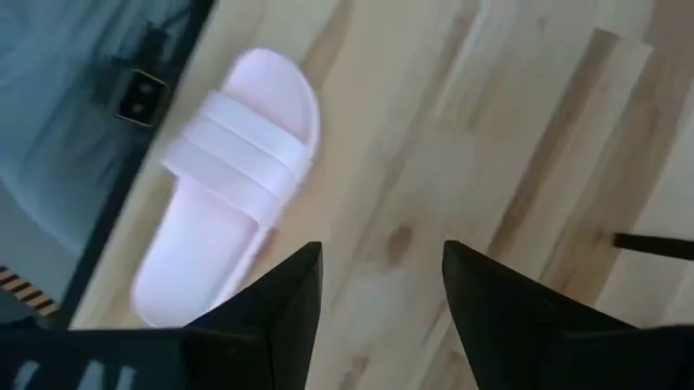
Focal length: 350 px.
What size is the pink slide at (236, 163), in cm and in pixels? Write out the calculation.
Real size ~ 24.5 cm
Endpoints: (142, 318), (296, 66)
Apparent size = sqrt((296 - 142)**2 + (318 - 66)**2) = 295 px
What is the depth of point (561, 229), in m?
0.271
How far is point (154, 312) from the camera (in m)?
0.293
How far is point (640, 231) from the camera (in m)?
0.261
